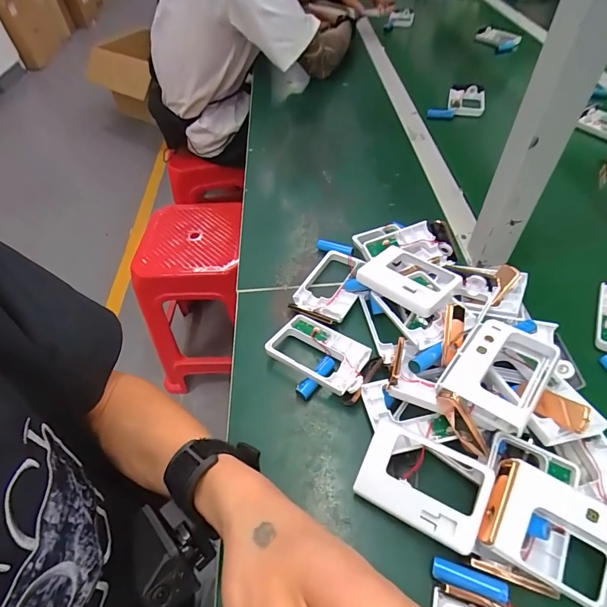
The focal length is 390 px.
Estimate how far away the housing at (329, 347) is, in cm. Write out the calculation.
Endpoints: (270, 338), (362, 385)
Actual span ~ 10.9 cm
Span in pixels = sqrt((362 - 270)**2 + (385 - 338)**2) = 103 px
Depth = focal length * actual span / span in pixels = 390 * 10.9 / 103 = 41.3 cm
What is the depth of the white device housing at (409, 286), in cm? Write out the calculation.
Endpoints: (370, 259), (448, 302)
Actual span ~ 9.5 cm
Span in pixels = sqrt((448 - 370)**2 + (302 - 259)**2) = 89 px
Depth = focal length * actual span / span in pixels = 390 * 9.5 / 89 = 41.6 cm
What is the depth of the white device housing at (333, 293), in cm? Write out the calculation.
Endpoints: (351, 256), (311, 317)
Actual span ~ 9.0 cm
Span in pixels = sqrt((351 - 311)**2 + (317 - 256)**2) = 73 px
Depth = focal length * actual span / span in pixels = 390 * 9.0 / 73 = 48.1 cm
